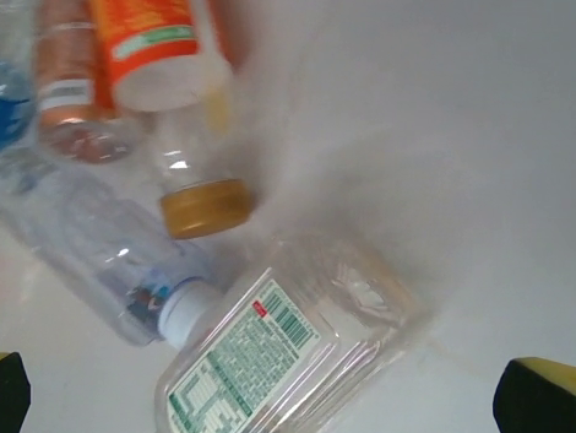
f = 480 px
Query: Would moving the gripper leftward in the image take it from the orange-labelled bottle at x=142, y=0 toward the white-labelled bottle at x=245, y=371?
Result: No
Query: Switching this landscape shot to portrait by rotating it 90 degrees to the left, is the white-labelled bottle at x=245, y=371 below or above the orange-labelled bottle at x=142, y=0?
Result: Above
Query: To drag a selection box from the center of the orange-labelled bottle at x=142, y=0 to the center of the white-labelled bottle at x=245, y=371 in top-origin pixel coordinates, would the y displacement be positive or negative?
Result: Positive
